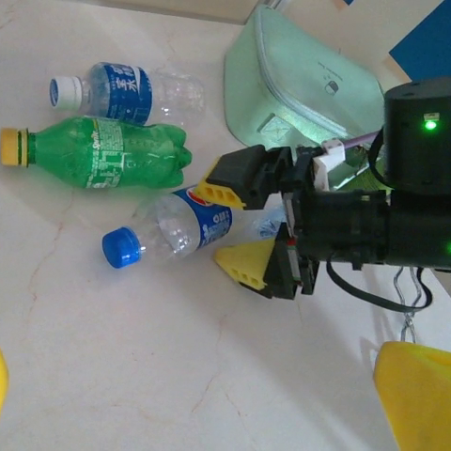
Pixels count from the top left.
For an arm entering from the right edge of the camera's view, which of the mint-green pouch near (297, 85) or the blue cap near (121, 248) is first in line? the mint-green pouch
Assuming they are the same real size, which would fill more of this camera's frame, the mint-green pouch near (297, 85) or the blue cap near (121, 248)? the blue cap
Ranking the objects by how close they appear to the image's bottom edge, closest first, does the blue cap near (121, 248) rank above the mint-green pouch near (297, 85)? yes
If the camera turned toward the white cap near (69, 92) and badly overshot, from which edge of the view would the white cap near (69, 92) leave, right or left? right
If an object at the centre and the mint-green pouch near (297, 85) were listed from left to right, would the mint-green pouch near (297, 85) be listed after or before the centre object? after
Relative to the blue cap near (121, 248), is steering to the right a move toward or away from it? away from
